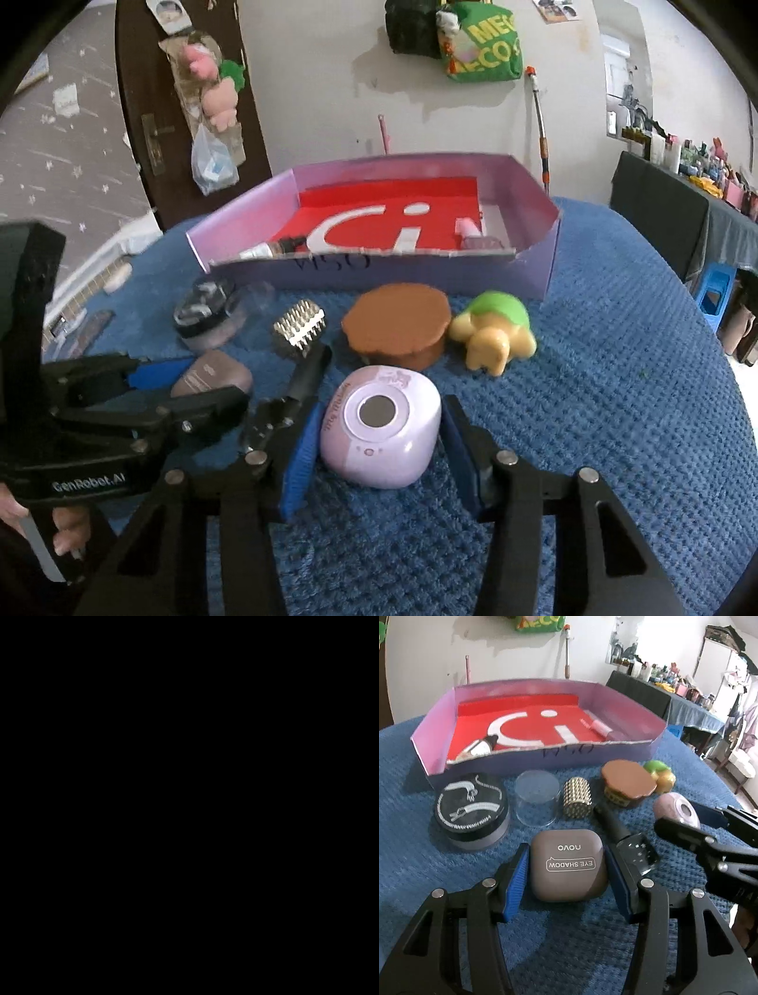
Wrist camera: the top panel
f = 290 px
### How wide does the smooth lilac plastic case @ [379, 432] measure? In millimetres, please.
45 mm, roughly.

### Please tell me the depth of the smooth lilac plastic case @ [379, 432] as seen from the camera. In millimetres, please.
Maybe 99 mm.

